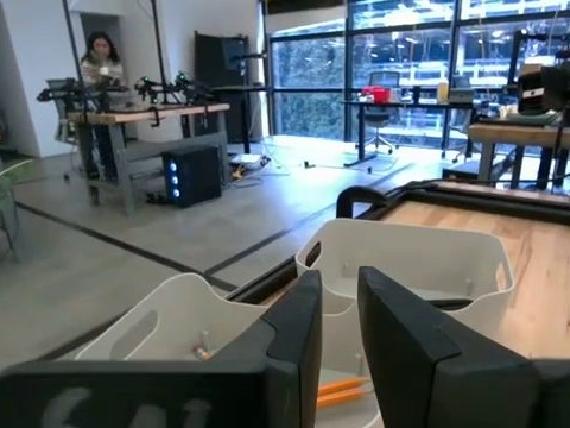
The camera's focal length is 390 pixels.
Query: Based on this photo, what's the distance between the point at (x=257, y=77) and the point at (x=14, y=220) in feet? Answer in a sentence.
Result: The estimated distance from the point at (x=14, y=220) to the point at (x=257, y=77) is 11.4 ft.
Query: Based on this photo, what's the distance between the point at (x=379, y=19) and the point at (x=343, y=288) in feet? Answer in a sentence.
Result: The estimated distance from the point at (x=343, y=288) to the point at (x=379, y=19) is 16.3 ft.
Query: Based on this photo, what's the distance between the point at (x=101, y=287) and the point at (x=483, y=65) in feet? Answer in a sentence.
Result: The estimated distance from the point at (x=483, y=65) to the point at (x=101, y=287) is 13.9 ft.
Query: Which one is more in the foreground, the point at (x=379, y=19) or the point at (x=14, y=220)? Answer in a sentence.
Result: Between the point at (x=379, y=19) and the point at (x=14, y=220), the one that comes first in depth is the point at (x=14, y=220).
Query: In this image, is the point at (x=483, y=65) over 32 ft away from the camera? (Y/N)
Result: N
